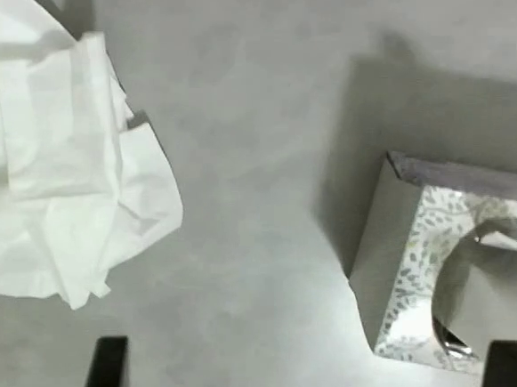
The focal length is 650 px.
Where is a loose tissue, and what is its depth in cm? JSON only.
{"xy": [46, 169], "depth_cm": 49.6}
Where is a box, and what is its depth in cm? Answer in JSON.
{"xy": [407, 306], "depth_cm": 40.2}
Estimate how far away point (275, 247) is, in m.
0.54
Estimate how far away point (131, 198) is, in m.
0.53
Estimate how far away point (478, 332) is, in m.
0.35
